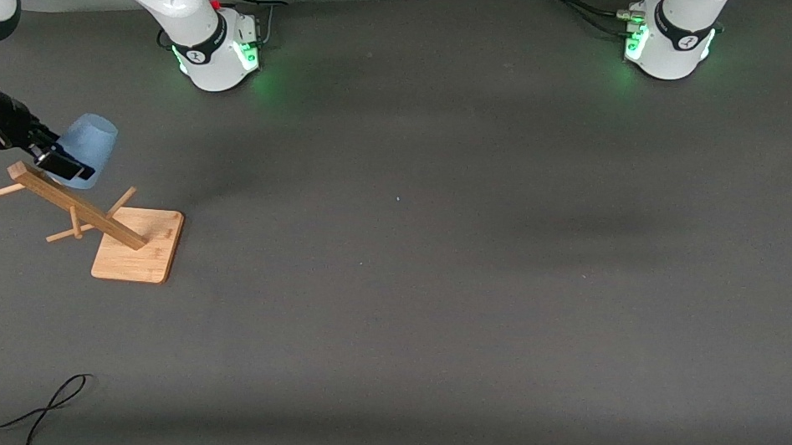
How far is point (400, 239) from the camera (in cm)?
112.4
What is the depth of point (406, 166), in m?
1.181
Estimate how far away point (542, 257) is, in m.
1.094
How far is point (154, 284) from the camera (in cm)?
110.2
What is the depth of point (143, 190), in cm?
118.3
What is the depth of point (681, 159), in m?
1.153
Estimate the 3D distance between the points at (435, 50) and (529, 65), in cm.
22.1
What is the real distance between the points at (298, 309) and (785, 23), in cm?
127.5
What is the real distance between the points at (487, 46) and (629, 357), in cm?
75.5
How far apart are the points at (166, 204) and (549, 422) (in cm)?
89.8
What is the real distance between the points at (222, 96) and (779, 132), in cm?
123.7
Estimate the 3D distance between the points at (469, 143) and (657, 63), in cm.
44.9
